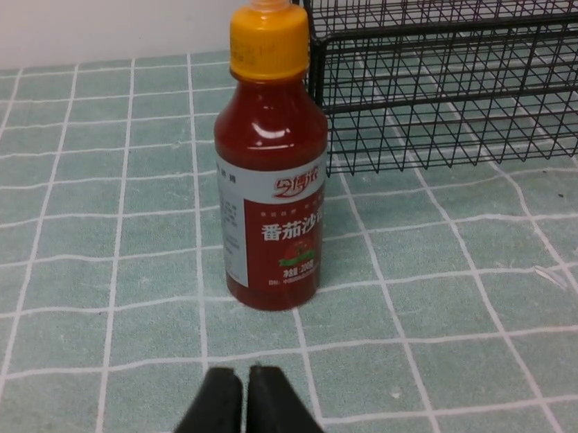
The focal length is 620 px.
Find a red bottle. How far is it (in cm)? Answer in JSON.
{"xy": [272, 130], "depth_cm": 25.5}
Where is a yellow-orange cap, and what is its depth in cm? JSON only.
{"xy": [269, 30], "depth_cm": 23.2}
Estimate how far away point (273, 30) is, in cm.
23.2
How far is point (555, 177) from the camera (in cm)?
38.8
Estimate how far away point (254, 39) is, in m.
0.23
